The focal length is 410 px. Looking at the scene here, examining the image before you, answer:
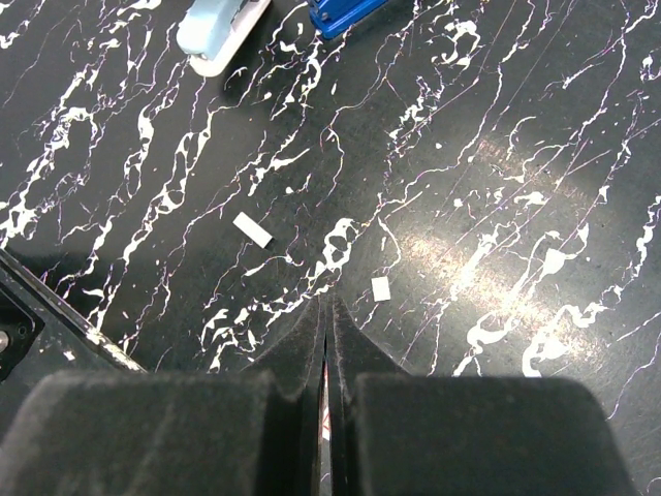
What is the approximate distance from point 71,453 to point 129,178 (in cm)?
39.2

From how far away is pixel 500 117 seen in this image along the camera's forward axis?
314 mm

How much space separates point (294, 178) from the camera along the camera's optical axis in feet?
1.119

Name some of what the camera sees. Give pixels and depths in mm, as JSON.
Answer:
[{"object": "short whitish bar", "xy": [252, 229], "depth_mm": 336}]

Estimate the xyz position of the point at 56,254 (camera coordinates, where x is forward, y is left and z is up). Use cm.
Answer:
(37.8, 25.9, -0.2)

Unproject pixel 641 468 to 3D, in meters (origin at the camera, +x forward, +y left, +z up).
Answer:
(0.264, -0.204, -0.142)

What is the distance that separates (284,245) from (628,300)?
0.255 metres

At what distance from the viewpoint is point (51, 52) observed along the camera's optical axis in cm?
41.3

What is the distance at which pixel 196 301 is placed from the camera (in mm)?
343

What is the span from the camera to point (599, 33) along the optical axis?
1.010ft

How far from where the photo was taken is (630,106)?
296 mm

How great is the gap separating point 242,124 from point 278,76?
5.3 centimetres

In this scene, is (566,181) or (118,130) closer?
(566,181)

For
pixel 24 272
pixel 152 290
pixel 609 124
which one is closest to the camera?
pixel 609 124

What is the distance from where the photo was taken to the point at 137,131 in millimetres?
379

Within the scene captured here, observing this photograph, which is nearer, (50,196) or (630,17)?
(630,17)

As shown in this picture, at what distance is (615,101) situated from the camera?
299 millimetres

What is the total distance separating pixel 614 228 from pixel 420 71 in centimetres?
19.0
